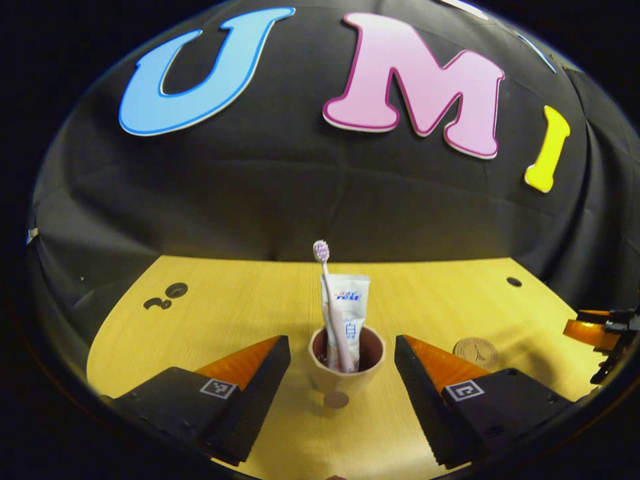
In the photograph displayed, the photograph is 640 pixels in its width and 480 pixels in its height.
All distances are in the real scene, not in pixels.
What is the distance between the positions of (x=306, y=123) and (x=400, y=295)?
0.399 m

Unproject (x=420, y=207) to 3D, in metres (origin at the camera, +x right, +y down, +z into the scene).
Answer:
(0.196, -0.074, 0.384)

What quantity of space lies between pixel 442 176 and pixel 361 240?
22.3cm

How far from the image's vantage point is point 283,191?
35.5 centimetres

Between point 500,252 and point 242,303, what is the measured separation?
2.420 ft

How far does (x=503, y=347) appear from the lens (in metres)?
0.229

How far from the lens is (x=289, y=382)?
21.9cm

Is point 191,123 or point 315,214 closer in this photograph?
point 191,123

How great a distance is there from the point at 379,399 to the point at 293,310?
222 mm

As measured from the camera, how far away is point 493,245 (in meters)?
0.479

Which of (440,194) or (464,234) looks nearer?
(440,194)

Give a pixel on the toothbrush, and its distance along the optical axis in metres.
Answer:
[327, 293], 0.196 metres

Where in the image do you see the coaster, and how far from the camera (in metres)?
(477, 351), 0.238 metres

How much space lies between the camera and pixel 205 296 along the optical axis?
1.199 feet

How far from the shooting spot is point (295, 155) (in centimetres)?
30.8

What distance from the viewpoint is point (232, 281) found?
0.421m

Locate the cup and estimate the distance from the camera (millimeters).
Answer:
(346, 363), 170 millimeters

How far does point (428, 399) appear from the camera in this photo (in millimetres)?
61

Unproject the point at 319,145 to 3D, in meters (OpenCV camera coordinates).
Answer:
(-0.004, -0.164, 0.299)

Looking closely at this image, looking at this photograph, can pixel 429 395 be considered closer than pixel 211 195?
Yes
